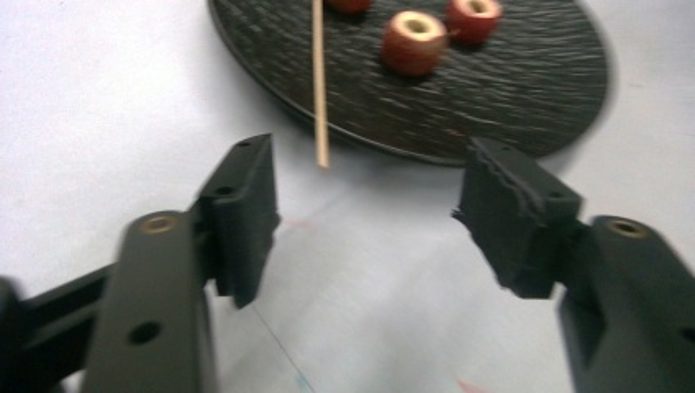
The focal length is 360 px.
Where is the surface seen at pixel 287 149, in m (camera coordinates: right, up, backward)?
(-0.025, 0.020, -0.151)

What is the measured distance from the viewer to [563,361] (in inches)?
4.97

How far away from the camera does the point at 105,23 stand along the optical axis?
0.169 m

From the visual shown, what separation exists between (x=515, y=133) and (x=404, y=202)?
0.188 ft

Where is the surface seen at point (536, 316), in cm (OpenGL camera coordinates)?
(7.1, -4.5, -13.3)

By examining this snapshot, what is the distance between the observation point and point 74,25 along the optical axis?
16.4cm

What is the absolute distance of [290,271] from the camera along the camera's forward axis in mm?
126

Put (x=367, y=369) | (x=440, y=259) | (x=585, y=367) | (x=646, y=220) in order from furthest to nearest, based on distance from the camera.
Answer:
(x=646, y=220) → (x=440, y=259) → (x=367, y=369) → (x=585, y=367)

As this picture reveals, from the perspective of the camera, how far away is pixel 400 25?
16.2cm

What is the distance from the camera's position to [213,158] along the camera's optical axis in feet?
0.468

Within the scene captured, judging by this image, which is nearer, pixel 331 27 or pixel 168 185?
pixel 168 185

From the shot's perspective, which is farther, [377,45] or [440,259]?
[377,45]

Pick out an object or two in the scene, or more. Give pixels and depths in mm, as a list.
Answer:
- skewer (318, 81): 149 mm
- plate (508, 90): 176 mm

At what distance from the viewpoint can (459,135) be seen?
148 millimetres

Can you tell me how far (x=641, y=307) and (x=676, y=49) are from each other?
29.6cm

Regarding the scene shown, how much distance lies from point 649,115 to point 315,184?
20.5 centimetres

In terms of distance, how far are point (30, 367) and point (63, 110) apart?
120 millimetres

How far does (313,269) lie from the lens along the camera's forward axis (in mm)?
127
